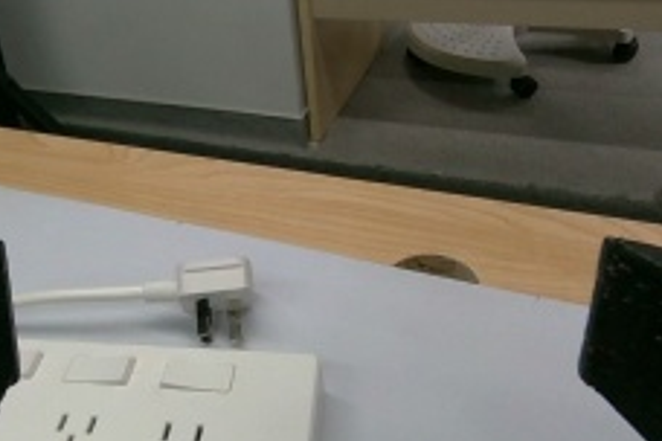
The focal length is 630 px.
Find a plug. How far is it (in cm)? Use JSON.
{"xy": [216, 279], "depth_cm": 29.0}
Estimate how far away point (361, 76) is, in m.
1.828
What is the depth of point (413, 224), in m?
0.386
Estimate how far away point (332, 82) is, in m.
1.614
